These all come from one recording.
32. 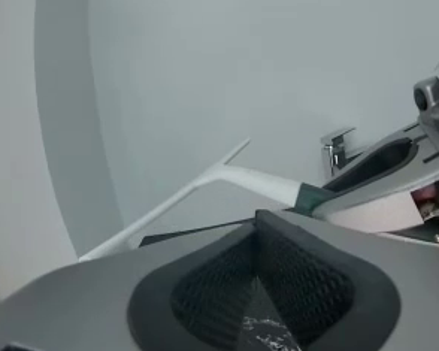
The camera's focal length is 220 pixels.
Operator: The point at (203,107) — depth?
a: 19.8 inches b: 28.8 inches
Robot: a
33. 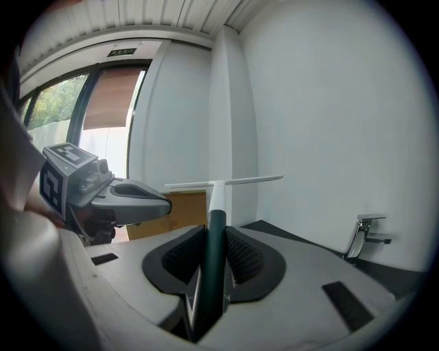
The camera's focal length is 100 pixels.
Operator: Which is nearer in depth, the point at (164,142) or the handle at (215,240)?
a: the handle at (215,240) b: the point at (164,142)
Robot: a
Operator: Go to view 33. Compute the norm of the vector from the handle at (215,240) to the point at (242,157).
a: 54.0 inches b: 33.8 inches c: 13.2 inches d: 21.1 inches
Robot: d
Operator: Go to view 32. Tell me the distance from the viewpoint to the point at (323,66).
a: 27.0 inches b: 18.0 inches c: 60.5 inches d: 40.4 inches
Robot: b
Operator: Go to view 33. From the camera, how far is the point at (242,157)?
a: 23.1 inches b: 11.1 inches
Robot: a
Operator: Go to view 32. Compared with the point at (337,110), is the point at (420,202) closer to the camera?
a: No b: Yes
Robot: b
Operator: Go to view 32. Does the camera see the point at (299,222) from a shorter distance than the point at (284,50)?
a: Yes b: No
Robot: a
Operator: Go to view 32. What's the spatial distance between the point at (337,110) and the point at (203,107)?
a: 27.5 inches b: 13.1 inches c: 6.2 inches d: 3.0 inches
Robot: b
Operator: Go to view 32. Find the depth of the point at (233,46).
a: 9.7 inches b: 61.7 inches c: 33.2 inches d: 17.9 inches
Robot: d
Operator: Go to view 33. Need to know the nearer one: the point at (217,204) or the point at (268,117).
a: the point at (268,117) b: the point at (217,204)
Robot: b
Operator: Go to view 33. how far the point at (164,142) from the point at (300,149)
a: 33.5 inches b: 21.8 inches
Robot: a
